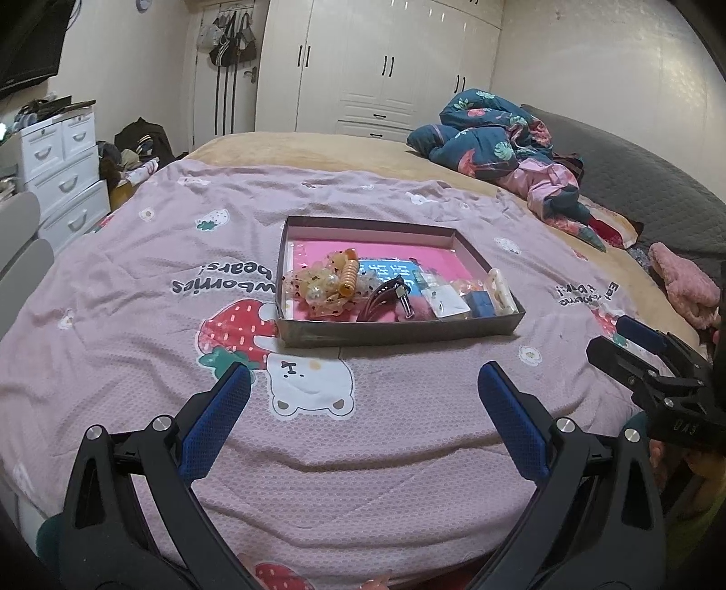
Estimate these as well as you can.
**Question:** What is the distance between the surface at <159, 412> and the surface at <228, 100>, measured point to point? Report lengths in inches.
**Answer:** Roughly 132.8 inches

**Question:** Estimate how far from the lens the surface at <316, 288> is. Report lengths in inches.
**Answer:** Roughly 11.6 inches

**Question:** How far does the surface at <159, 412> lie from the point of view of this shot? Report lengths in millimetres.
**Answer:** Roughly 172 millimetres

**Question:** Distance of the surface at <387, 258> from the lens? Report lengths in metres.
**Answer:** Roughly 0.429 metres

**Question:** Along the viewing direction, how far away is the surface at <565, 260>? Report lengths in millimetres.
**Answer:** Roughly 545 millimetres

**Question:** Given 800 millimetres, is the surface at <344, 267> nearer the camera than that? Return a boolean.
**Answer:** True

